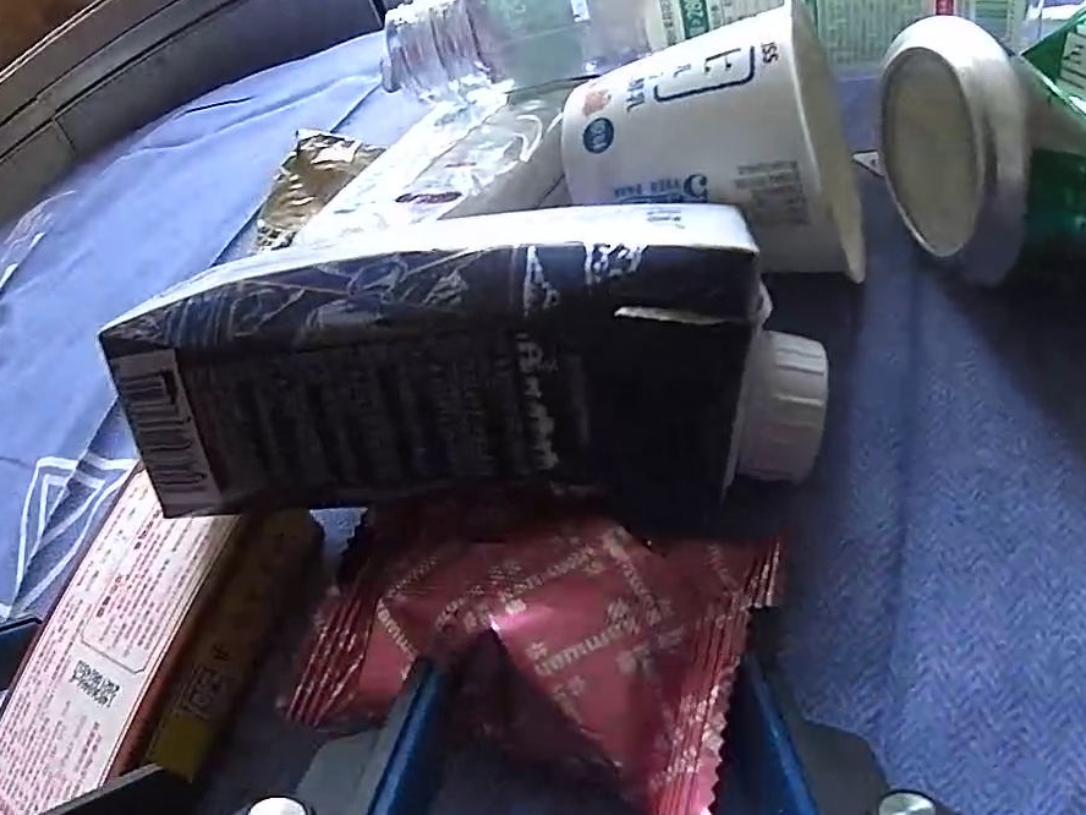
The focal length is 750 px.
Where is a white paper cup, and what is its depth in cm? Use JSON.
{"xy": [729, 115], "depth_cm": 14.2}
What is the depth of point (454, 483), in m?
0.129
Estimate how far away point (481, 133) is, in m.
0.202
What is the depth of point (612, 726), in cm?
10.8
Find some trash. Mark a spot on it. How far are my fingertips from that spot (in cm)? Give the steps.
Where the fingertips would meet: at (597, 694), depth ≈ 12.9 cm
Trash: at (607, 640), depth ≈ 11.4 cm
Forward = object depth − fingertip depth = 11.4 − 12.9 = -1.5 cm
Right of the fingertips ≈ 0.1 cm
Down from the fingertips ≈ -1.3 cm
Straight-line distance = √(forward² + right² + down²) = √((-1.5)² + 0.1² + (-1.3)²) = 2.0 cm
